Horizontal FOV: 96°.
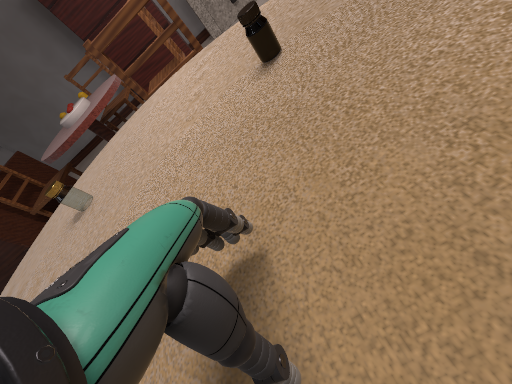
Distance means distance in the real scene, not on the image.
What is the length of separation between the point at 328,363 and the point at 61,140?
7.961ft

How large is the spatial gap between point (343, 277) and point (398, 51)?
0.889 ft

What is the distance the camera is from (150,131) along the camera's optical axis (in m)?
0.642

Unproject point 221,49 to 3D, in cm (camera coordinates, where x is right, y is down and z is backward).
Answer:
(-9.9, -40.8, -65.6)

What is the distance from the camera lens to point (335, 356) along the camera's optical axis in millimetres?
161

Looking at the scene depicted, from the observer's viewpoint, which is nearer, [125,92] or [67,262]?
[67,262]

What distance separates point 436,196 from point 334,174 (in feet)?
0.283

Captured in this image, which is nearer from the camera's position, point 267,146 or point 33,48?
point 267,146

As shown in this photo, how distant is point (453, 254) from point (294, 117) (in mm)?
234

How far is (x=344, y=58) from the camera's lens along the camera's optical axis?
1.060 ft

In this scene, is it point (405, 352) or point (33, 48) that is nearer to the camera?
point (405, 352)

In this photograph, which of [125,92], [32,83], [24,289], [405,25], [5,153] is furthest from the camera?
[5,153]

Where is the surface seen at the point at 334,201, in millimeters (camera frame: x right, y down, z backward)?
(76, 9, -222)

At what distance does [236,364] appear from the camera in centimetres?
10.5

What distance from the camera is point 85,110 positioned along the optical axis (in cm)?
198.5

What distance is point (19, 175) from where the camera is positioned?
7.803 feet

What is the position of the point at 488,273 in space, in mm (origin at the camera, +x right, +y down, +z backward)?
(142, 50, -140)

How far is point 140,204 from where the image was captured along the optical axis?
450 millimetres

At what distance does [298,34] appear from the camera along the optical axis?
43.8cm

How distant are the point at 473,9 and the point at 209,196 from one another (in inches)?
14.65

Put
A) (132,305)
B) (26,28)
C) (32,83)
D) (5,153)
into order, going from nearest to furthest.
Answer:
(132,305) → (26,28) → (32,83) → (5,153)

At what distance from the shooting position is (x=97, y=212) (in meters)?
0.557

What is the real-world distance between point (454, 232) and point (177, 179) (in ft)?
1.261
